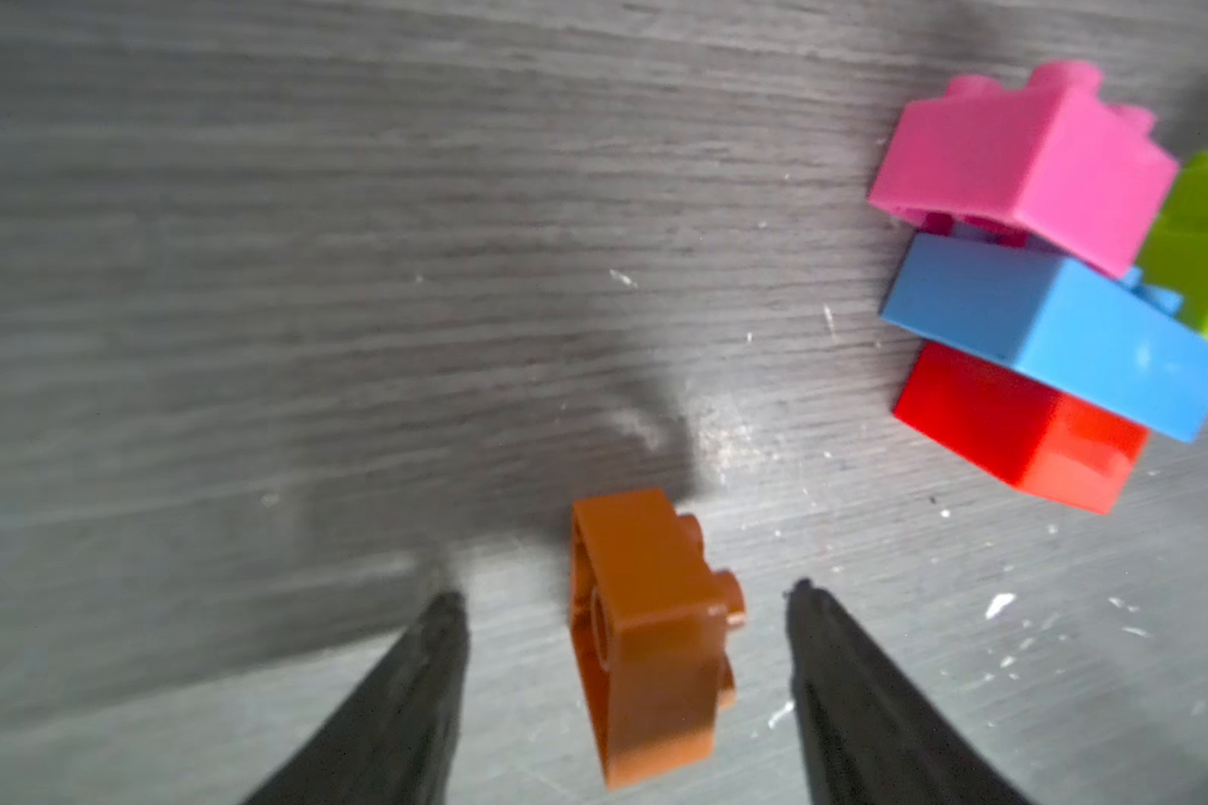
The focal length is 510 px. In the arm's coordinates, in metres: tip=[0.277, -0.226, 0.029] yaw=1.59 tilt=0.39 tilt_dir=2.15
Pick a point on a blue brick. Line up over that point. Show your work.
Blue brick: pixel (1018, 306)
Where the gripper would land: (619, 625)
Error right in the picture: about 0.066 m
Error up in the picture: about 0.055 m
Picture right, in the arm's axes = (cos(yaw), sin(yaw)) = (cos(1.59), sin(1.59)) = (-0.019, 1.000)
Picture up, in the arm's axes = (-sin(yaw), cos(yaw)) = (-1.000, -0.019)
Move = error right * picture right + error up * picture up = 0.066 * (-0.019, 1.000) + 0.055 * (-1.000, -0.019) = (-0.056, 0.065) m
New position = tip + move = (0.277, -0.226) + (-0.056, 0.065) = (0.221, -0.161) m
Length of the move = sqrt((-0.056)^2 + 0.065^2) = 0.086 m
Already lined up (within 0.02 m)? 0.086 >= 0.02, so no
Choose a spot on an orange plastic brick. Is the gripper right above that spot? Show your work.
Orange plastic brick: pixel (652, 608)
Where the gripper would land: (619, 625)
Error right in the picture: about -0.001 m
Error up in the picture: about 0.018 m
Picture right, in the arm's axes = (cos(yaw), sin(yaw)) = (cos(1.59), sin(1.59)) = (-0.019, 1.000)
Picture up, in the arm's axes = (-sin(yaw), cos(yaw)) = (-1.000, -0.019)
Move = error right * picture right + error up * picture up = -0.001 * (-0.019, 1.000) + 0.018 * (-1.000, -0.019) = (-0.018, -0.001) m
New position = tip + move = (0.277, -0.226) + (-0.018, -0.001) = (0.259, -0.227) m
Length of the move = sqrt((-0.018)^2 + (-0.001)^2) = 0.018 m
Lined up (within 0.02 m)? 0.018 < 0.02, so yes
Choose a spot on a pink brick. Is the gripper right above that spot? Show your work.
Pink brick: pixel (1039, 161)
Where the gripper would land: (619, 625)
Error right in the picture: about 0.060 m
Error up in the picture: about 0.077 m
Picture right, in the arm's axes = (cos(yaw), sin(yaw)) = (cos(1.59), sin(1.59)) = (-0.019, 1.000)
Picture up, in the arm's axes = (-sin(yaw), cos(yaw)) = (-1.000, -0.019)
Move = error right * picture right + error up * picture up = 0.060 * (-0.019, 1.000) + 0.077 * (-1.000, -0.019) = (-0.078, 0.059) m
New position = tip + move = (0.277, -0.226) + (-0.078, 0.059) = (0.199, -0.167) m
Length of the move = sqrt((-0.078)^2 + 0.059^2) = 0.098 m
Lined up (within 0.02 m)? 0.098 >= 0.02, so no
